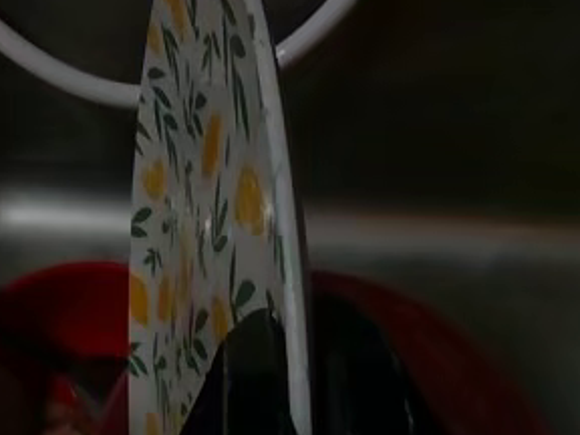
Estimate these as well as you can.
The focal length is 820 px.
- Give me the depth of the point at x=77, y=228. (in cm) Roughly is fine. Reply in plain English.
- The camera is 43 cm from the point at x=77, y=228.
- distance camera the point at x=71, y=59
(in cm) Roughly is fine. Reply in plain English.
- I'd estimate 38 cm.
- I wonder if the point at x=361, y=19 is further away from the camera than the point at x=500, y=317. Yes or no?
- no
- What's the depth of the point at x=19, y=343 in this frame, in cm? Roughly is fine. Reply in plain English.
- The point at x=19, y=343 sits about 37 cm away.
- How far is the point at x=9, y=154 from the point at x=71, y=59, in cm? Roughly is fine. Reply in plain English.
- ~7 cm
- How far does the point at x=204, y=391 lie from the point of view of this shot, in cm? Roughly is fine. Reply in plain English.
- Estimated at 8 cm.
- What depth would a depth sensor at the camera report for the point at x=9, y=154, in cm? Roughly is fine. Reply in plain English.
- 42 cm from the camera.
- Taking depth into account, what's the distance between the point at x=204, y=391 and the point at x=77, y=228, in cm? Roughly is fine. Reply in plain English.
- Looks like 36 cm.
